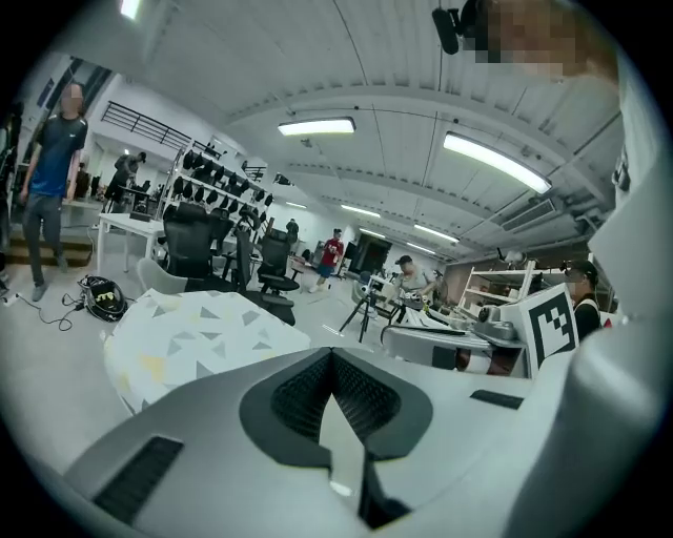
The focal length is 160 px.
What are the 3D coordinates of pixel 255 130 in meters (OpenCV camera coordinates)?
(-1.583, -2.792, 2.374)

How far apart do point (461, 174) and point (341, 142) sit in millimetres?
1989

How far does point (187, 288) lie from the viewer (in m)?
0.84

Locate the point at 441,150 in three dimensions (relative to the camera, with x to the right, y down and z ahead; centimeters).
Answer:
(143.4, -159.7, 158.7)

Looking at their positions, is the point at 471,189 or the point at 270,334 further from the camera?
the point at 471,189

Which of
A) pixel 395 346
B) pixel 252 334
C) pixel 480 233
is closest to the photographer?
pixel 395 346

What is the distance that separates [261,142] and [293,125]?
183.2cm

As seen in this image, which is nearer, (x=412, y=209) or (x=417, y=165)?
(x=417, y=165)

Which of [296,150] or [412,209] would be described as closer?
[296,150]

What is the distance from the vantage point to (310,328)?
217.0cm

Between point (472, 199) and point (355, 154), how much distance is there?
227.3 cm

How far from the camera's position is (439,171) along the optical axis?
2021mm

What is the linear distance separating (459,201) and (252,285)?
422.8 cm

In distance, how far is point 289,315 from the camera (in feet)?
4.31

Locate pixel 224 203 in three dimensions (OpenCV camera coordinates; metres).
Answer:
(-1.894, -1.151, 2.311)

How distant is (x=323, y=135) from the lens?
2.17 meters

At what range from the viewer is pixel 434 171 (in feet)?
6.80

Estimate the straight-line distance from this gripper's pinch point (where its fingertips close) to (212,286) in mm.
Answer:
1552

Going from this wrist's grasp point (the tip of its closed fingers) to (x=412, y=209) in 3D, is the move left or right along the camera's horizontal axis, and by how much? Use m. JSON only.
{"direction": "right", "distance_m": 2.084}

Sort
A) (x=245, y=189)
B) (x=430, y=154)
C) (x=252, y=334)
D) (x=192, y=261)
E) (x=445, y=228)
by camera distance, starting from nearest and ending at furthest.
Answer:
(x=252, y=334) < (x=192, y=261) < (x=430, y=154) < (x=245, y=189) < (x=445, y=228)

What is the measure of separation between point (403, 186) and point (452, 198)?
0.97 meters

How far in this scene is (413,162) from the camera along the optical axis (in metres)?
2.09

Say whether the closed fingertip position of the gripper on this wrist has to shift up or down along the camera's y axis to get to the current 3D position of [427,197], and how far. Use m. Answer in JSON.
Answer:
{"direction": "up", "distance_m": 1.435}

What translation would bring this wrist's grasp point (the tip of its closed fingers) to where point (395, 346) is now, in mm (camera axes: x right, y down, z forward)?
(52, 22, 30)

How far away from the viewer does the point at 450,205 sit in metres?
2.45

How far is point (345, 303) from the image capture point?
3.86 m

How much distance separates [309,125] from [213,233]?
6.725 ft
